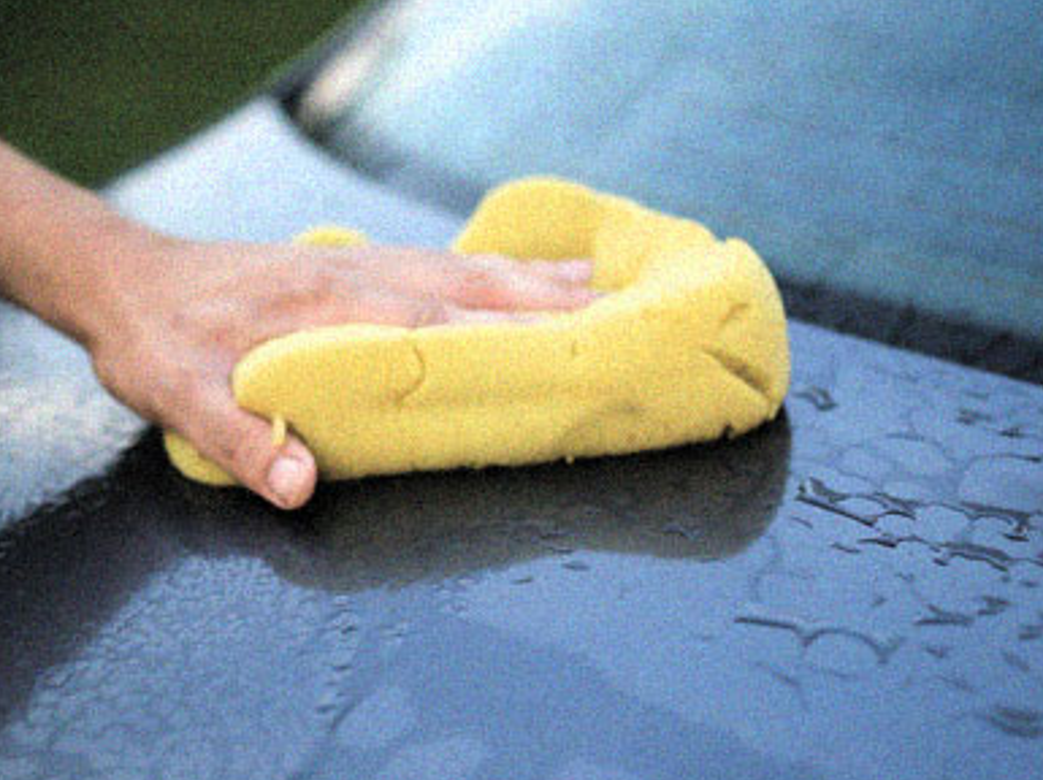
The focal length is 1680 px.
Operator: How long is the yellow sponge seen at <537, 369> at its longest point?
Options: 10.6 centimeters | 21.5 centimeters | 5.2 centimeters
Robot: 21.5 centimeters
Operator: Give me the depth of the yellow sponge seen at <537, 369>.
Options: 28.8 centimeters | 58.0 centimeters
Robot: 58.0 centimeters
